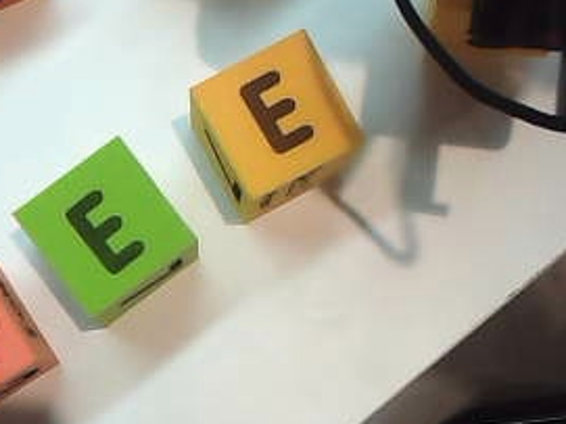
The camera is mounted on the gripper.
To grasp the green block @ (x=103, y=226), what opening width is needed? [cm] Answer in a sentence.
The true width of the green block @ (x=103, y=226) is 5 centimeters.
